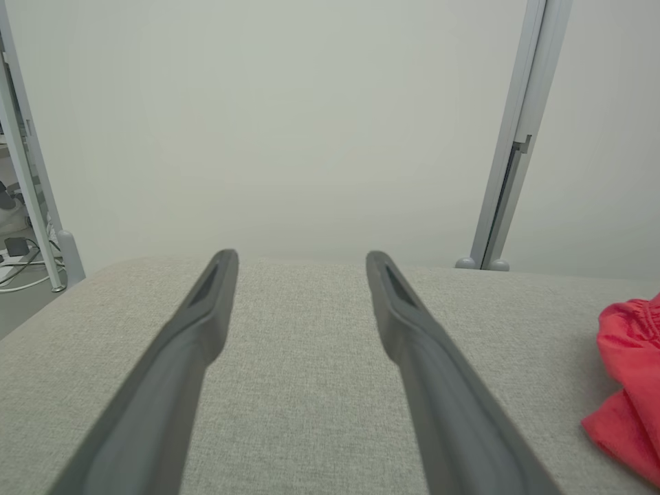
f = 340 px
quick check: the spot at pixel <304, 57> or the spot at pixel <546, 300> closer to cam?
A. the spot at pixel <304, 57>
B. the spot at pixel <546, 300>
B
Estimate how far the spot at pixel <212, 383> lies from the spot at pixel <282, 60> in the physical scene.
A. 217 centimetres
B. 57 centimetres
C. 29 centimetres
D. 111 centimetres
B
how much further is the spot at pixel <381, 93> than the spot at pixel <212, 383> from the cam
A. 75 centimetres
B. 17 centimetres
C. 8 centimetres
D. 36 centimetres
D
depth from camera for the spot at pixel <282, 60>
A. 32 centimetres
B. 114 centimetres
C. 17 centimetres
D. 61 centimetres
D
